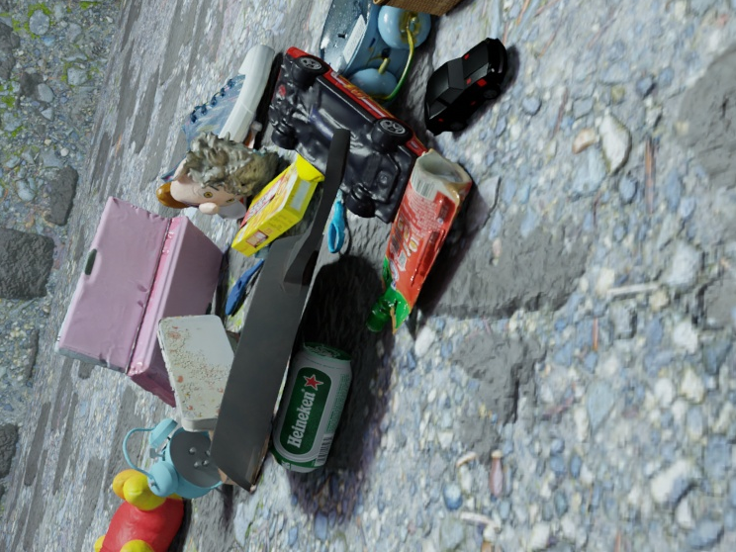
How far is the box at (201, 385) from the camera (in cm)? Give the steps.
Opposite edges: (180, 316), (213, 439)
Actual size ≈ 13.7 cm
Size in the image = √((213 - 180)² + (439 - 316)²) = 127 px
Focal length ≈ 910 px
Depth = focal length · actual size / size in the image = 910 · 13.7 / 127 = 98.2 cm
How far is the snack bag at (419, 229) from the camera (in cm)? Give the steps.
Opposite edges: (451, 160), (369, 329)
Actual size ≈ 14.4 cm
Size in the image = √((451 - 369)² + (329 - 160)²) = 188 px
Depth = focal length · actual size / size in the image = 910 · 14.4 / 188 = 69.7 cm
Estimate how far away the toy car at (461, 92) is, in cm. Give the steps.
Opposite edges: (425, 124), (505, 47)
Actual size ≈ 8.3 cm
Size in the image = √((505 - 425)² + (124 - 47)²) = 111 px
Depth = focal length · actual size / size in the image = 910 · 8.3 / 111 = 68.0 cm
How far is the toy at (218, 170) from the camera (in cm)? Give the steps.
Opposite edges: (157, 197), (279, 158)
Actual size ≈ 15.3 cm
Size in the image = √((279 - 157)² + (197 - 158)²) = 128 px
Depth = focal length · actual size / size in the image = 910 · 15.3 / 128 = 108.8 cm
